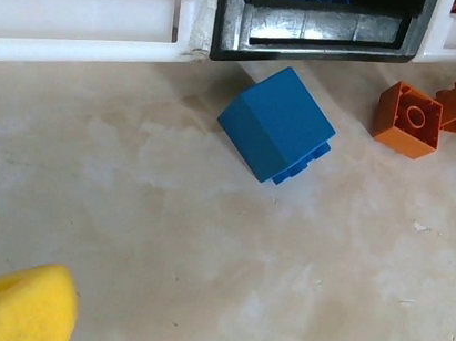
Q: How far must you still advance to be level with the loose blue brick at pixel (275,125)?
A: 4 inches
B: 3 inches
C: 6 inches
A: A
